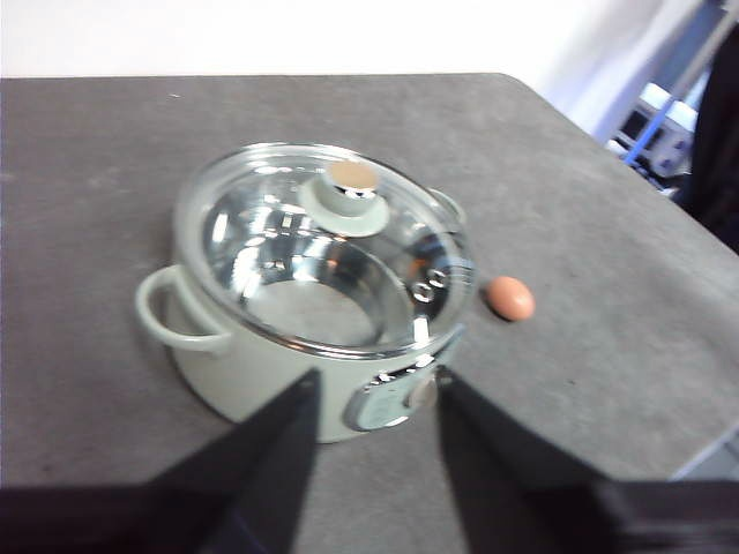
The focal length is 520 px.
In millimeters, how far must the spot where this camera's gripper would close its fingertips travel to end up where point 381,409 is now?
249

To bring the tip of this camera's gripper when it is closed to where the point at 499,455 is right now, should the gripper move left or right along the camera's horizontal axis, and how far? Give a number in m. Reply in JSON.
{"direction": "right", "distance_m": 0.020}

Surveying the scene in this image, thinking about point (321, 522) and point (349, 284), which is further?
point (349, 284)

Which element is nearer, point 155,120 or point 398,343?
point 398,343

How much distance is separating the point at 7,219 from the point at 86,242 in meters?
0.07

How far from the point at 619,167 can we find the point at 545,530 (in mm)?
1038

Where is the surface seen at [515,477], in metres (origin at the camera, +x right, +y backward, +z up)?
(0.021, -0.080, -0.030)

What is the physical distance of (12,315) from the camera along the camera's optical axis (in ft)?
1.43

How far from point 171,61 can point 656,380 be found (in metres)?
0.77

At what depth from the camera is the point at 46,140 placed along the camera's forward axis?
0.60 m

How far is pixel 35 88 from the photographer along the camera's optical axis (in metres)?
0.65

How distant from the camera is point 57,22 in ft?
2.13

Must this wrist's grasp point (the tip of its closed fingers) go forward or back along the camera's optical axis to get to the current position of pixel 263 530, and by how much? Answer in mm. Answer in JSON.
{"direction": "back", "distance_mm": 45}

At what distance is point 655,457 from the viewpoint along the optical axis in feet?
1.74

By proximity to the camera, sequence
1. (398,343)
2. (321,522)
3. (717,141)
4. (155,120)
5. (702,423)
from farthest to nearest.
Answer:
1. (717,141)
2. (155,120)
3. (702,423)
4. (321,522)
5. (398,343)

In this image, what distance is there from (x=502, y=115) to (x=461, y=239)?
63.2cm

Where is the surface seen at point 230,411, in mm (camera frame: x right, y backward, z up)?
(-109, -390, -99)

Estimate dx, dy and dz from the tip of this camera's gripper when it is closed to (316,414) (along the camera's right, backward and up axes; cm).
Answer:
(-1.4, 0.8, -0.6)

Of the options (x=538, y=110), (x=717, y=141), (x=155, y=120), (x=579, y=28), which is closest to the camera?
(x=155, y=120)

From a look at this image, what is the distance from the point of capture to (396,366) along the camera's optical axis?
35.4 centimetres

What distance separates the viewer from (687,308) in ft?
2.39

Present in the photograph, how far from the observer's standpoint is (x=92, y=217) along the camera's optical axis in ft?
1.76

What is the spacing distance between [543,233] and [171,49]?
595mm

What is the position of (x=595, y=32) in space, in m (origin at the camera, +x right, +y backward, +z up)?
(0.525, -1.275, 0.593)

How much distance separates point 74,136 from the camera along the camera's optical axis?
612 mm

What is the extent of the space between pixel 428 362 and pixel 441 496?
0.14m

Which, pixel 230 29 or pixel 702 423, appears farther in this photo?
pixel 230 29
